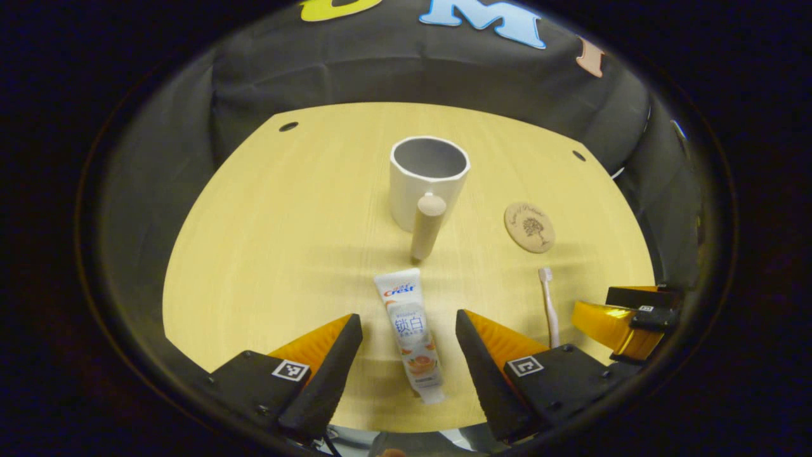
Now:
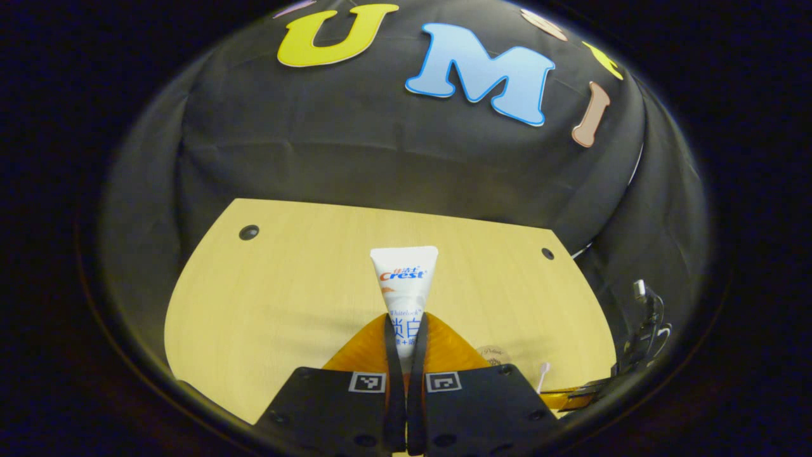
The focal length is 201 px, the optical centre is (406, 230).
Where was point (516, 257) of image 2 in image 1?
[541, 151]
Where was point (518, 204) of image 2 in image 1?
[542, 110]
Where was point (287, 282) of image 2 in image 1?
[320, 151]
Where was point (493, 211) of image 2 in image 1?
[517, 113]
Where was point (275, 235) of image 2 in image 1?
[313, 128]
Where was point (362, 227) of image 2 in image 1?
[391, 116]
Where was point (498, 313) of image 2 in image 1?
[517, 184]
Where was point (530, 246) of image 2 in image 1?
[561, 147]
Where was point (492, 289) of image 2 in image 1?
[512, 165]
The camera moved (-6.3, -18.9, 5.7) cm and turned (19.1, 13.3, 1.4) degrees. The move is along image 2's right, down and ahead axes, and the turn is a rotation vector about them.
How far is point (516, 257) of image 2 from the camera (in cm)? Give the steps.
In image 1: (541, 151)
Lens distortion: too large to triangulate
Depth by eye ≈ 54.3 cm
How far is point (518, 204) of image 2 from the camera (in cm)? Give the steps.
In image 1: (542, 110)
Lens distortion: too large to triangulate
Depth by eye ≈ 62.6 cm
